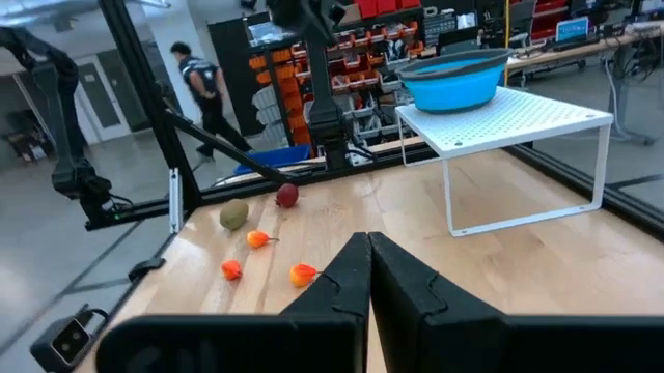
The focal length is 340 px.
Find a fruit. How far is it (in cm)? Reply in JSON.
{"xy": [233, 213], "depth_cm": 65.4}
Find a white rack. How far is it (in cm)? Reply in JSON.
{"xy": [522, 117], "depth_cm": 48.2}
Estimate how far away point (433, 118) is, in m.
0.574
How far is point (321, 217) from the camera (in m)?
0.630
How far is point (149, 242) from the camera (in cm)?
259.4
